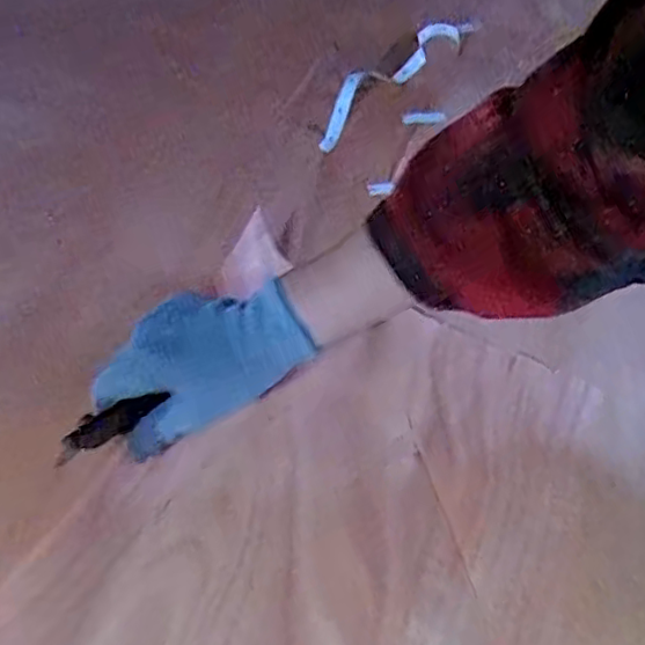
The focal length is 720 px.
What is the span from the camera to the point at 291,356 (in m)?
0.431

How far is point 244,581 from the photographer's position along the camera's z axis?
435 millimetres

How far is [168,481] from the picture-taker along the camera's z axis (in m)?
0.471

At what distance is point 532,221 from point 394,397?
178mm

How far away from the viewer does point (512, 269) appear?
0.420m

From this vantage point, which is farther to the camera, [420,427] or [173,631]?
[420,427]

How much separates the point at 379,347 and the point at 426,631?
0.213 metres

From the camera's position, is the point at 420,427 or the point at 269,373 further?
the point at 420,427

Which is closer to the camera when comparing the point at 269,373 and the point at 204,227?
the point at 269,373

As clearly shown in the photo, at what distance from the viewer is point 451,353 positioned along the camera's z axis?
1.828ft

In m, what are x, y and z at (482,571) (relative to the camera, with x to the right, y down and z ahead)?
(0.099, 0.155, 0.443)

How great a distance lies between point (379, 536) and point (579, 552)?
0.127m

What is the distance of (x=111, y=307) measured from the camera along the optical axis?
2.006ft

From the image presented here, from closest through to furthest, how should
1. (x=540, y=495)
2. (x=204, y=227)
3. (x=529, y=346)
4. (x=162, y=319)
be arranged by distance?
(x=162, y=319) < (x=540, y=495) < (x=529, y=346) < (x=204, y=227)

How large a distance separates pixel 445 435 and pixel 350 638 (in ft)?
0.501

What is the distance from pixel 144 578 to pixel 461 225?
27.8 centimetres

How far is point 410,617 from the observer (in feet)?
1.392

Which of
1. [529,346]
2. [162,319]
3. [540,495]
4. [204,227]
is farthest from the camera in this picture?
[204,227]

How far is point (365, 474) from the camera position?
48.3 centimetres

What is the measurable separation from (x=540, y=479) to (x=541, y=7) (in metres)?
0.916

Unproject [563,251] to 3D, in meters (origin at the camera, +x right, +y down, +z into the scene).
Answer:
(0.140, -0.041, 0.410)

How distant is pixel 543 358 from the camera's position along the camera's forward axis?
1.798 feet

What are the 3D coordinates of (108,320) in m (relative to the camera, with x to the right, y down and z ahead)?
(-0.178, -0.002, 0.609)
